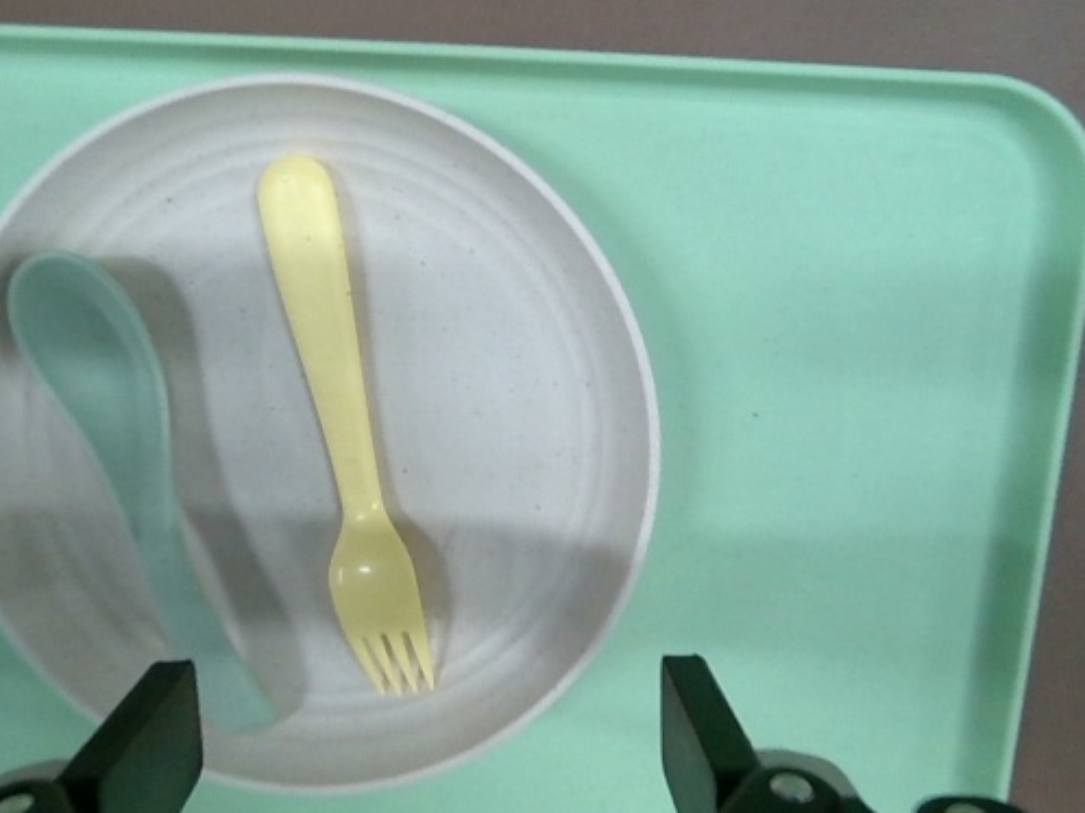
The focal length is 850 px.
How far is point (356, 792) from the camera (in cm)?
24.6
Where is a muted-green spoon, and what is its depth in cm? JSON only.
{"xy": [77, 325], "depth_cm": 22.9}
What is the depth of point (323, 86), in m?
0.22
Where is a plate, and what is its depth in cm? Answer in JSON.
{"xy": [508, 369], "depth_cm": 24.3}
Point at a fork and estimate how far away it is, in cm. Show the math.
Position in the image: (373, 576)
Endpoints: (283, 158), (396, 691)
Size in pixels = √((396 - 283)² + (691 - 158)²) = 545 px
Actual size ≈ 15.9 cm
Depth = focal length × actual size / size in pixels = 850 × 15.9 / 545 = 24.8 cm
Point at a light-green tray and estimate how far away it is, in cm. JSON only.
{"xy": [846, 249], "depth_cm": 23.4}
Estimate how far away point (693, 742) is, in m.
0.12
